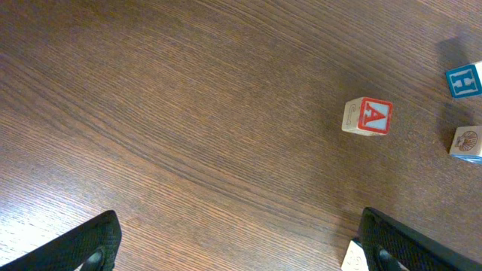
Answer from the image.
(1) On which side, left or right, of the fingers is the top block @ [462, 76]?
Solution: right
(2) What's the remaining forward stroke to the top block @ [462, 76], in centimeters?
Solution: 17.3
